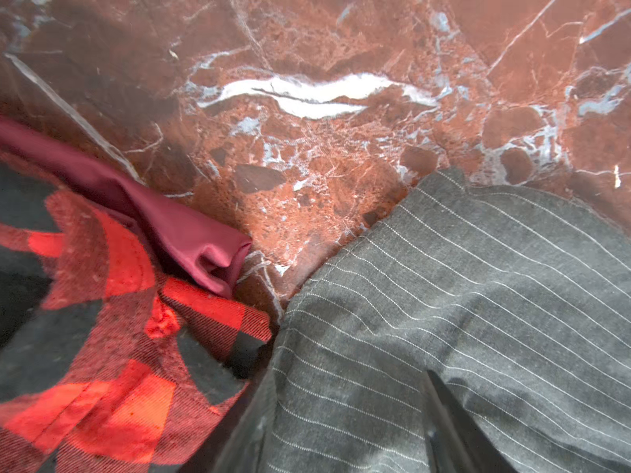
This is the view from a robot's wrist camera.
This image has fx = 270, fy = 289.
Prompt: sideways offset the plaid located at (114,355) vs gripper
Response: 9.4 centimeters to the left

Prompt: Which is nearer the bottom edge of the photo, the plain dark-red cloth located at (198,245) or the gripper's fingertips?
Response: the gripper's fingertips

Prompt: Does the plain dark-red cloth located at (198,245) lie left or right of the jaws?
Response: left

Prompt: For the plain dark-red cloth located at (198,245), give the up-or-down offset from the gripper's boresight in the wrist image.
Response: 2.9 centimeters up

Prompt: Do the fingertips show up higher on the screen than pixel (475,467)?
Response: yes

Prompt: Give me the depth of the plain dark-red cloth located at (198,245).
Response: 12.3 centimeters

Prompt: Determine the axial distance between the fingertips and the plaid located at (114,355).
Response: 1.6 centimeters

